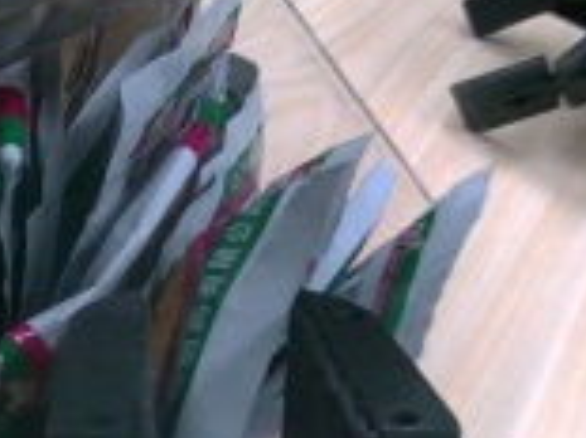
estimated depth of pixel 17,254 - 0.127 m
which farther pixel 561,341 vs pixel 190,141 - pixel 561,341
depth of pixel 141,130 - 0.136 m
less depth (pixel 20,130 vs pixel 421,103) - pixel 20,130
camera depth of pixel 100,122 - 0.134 m
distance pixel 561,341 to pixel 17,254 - 0.229 m
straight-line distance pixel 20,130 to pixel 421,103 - 0.306 m
